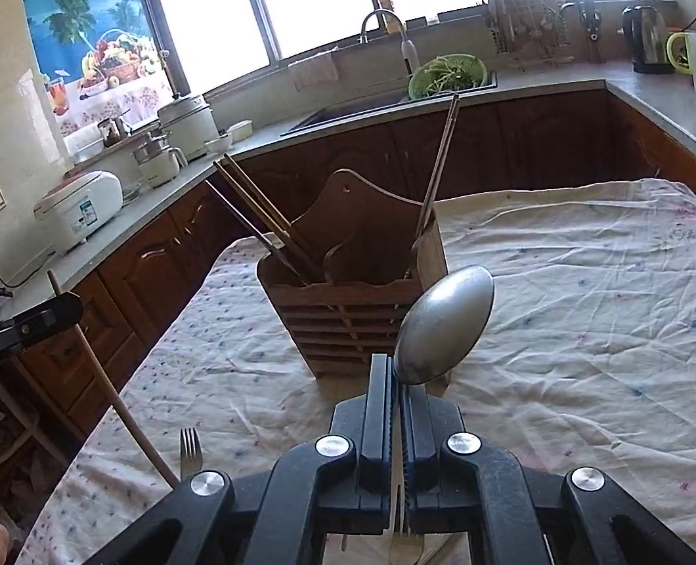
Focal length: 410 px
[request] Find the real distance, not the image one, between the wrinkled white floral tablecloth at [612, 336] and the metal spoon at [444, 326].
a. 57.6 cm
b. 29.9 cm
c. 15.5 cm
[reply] b
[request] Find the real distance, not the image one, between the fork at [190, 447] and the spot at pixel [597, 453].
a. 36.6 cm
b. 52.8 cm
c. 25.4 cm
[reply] a
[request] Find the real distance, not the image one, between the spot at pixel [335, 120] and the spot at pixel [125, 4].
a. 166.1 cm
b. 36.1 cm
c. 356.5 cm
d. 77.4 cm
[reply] a
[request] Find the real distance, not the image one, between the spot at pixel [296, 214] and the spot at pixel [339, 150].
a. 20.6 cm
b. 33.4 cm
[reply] b
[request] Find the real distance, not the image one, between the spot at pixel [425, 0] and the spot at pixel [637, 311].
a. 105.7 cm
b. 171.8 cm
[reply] b
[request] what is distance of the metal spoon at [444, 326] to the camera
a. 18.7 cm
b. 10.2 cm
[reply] b
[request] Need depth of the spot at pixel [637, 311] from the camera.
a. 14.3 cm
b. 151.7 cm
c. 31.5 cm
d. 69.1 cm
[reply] c
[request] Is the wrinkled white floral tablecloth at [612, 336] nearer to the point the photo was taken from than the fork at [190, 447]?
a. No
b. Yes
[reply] b
